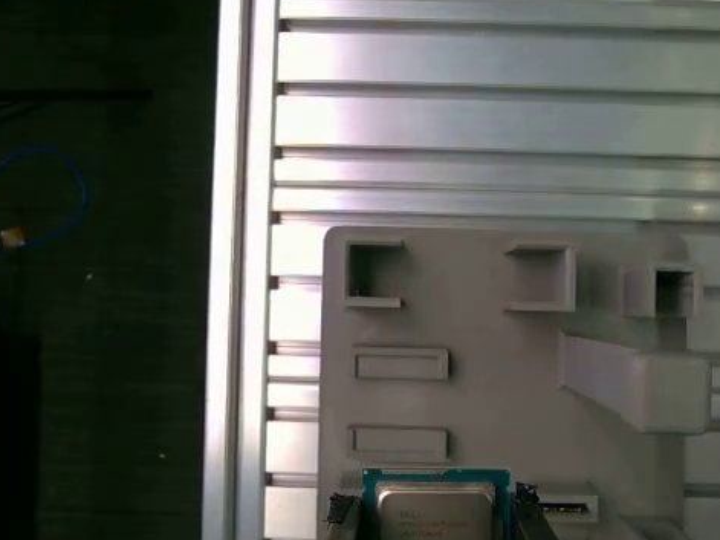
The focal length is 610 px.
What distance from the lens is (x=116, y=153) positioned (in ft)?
4.155

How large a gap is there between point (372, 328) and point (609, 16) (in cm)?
24.1

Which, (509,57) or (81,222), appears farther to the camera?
(81,222)

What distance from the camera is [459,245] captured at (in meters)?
0.359

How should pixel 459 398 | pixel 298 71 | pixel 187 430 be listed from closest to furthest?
pixel 459 398
pixel 298 71
pixel 187 430

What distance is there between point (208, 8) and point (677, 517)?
49.09 inches

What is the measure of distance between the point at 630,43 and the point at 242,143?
248 mm

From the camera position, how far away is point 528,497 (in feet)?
0.481

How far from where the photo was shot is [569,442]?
349 millimetres

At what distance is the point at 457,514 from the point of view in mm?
146

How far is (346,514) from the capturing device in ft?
0.457

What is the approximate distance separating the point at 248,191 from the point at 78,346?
102.6 centimetres

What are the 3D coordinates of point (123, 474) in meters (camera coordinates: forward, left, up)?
(1.229, 0.473, -0.411)

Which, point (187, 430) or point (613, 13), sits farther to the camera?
point (187, 430)

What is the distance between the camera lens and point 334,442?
35.8cm

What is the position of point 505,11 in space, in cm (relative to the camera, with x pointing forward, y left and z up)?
(37.0, -9.0, 16.0)

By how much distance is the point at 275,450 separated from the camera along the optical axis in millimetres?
370
